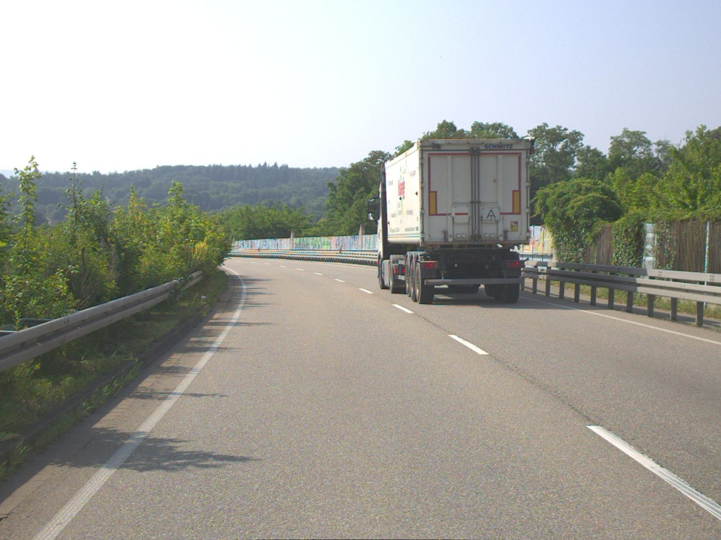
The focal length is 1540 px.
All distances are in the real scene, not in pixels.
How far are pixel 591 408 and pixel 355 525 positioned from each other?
19.4ft

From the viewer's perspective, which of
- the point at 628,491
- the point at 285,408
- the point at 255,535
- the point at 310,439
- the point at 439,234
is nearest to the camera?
the point at 255,535

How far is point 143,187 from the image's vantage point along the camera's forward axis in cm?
2931

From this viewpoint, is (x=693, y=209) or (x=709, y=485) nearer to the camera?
(x=709, y=485)

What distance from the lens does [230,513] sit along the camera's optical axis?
345 inches

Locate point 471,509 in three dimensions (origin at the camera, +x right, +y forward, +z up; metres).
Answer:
(0.63, 8.83, -1.36)

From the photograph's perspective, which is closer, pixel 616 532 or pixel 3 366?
pixel 616 532

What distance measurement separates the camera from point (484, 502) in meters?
9.14

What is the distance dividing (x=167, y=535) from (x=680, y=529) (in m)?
2.72

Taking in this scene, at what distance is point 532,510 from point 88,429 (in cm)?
495

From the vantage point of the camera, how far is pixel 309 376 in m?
17.4

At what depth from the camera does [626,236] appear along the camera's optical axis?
48777 millimetres

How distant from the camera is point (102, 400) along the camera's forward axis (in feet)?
45.3

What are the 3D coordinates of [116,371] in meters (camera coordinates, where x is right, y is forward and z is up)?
(-2.54, 16.06, -1.05)

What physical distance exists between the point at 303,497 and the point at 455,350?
11.8 meters

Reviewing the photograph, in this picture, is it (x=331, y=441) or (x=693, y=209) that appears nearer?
(x=331, y=441)

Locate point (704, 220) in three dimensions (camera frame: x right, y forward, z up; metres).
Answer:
(8.96, 40.31, 1.29)

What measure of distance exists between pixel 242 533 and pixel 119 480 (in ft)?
6.56

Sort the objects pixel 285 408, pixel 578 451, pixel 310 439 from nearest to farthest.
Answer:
pixel 578 451, pixel 310 439, pixel 285 408

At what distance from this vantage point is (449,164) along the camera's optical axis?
37007mm

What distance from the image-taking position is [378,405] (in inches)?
561

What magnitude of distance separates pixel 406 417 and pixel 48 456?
346 cm

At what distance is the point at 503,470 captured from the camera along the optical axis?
1029cm
